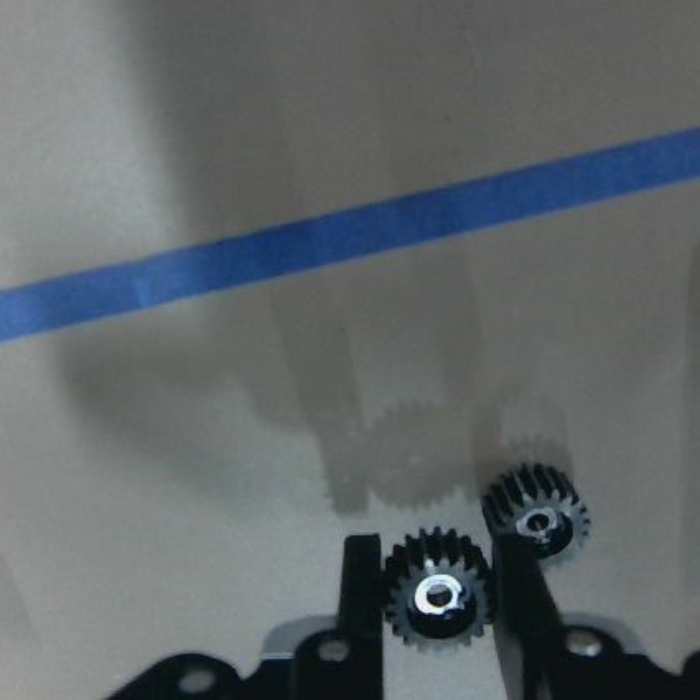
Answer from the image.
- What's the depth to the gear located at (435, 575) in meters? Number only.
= 0.150
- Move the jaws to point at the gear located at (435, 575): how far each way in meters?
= left 0.001 and up 0.006
